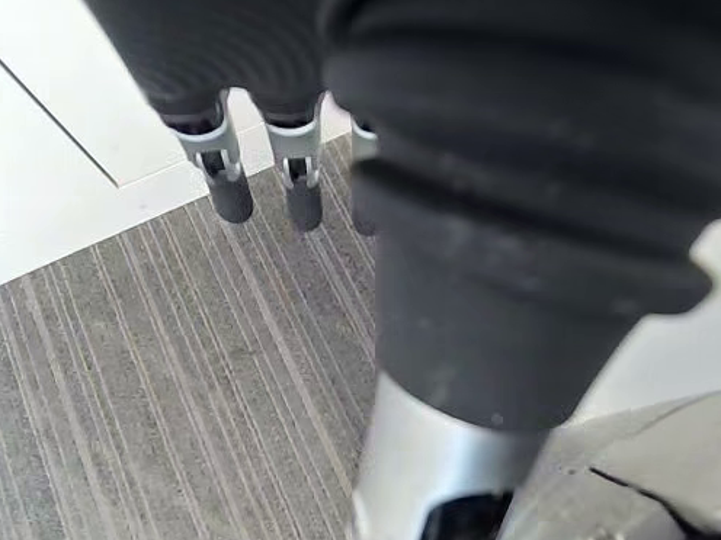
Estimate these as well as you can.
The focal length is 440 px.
Check if the spot at column 682, row 214 is closer to camera than the striped floor @ column 105, row 426. -> Yep.
I'd like to know the distance between the spot at column 444, row 391 and the striped floor @ column 105, row 426. -> 67.5 cm.
Can you estimate how far the spot at column 502, row 401 is from the spot at column 550, row 415? -> 0.8 cm.
Work out how far the spot at column 550, row 415 is from the camera's viewpoint. -> 6.3 cm.
Give me the depth of the spot at column 502, row 401. -> 6.1 cm.
Depth comparison between the spot at column 252, row 288 and the spot at column 444, row 391: which is farther? -> The spot at column 252, row 288.
How far apart are the spot at column 682, row 214 and the spot at column 237, row 299 in real space, point to point? -> 63.3 cm.
